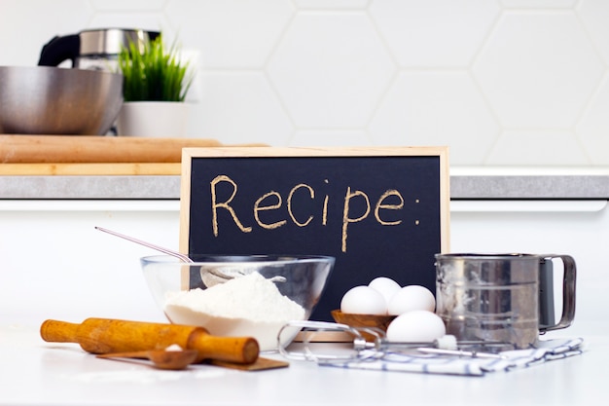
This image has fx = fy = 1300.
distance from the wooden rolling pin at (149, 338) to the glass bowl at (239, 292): 10 centimeters
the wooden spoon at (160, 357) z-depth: 119 centimeters
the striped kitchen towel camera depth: 120 centimeters
